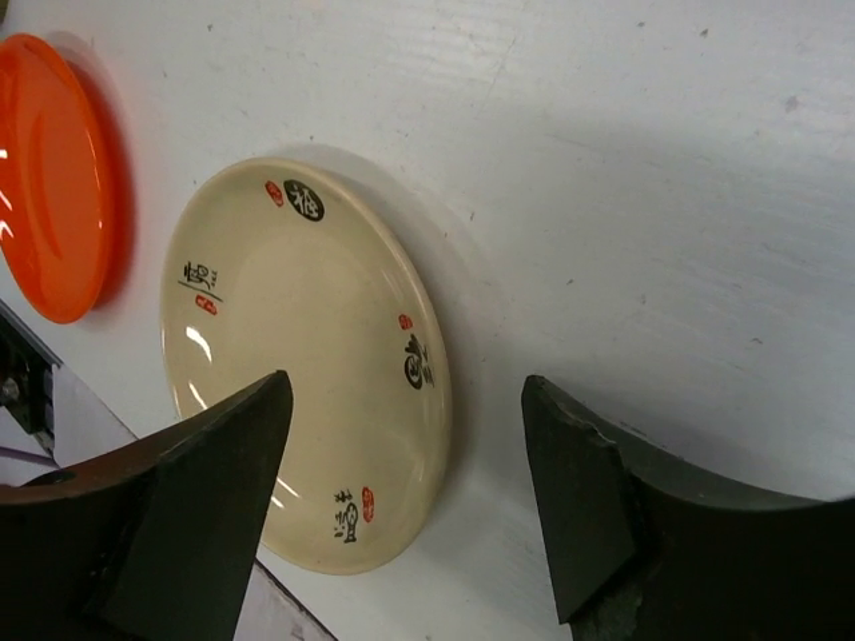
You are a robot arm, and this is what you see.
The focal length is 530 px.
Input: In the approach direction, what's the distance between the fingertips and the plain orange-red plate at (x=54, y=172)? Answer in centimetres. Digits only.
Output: 17.0
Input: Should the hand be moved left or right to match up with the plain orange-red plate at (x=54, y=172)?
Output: left
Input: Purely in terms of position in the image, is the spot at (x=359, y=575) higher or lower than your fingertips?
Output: lower
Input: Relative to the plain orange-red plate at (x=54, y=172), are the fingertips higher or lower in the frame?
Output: lower
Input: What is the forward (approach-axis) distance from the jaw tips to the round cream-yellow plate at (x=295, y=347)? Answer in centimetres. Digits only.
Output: 3.9
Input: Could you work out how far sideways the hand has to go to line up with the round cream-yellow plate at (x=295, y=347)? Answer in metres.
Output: left 0.045
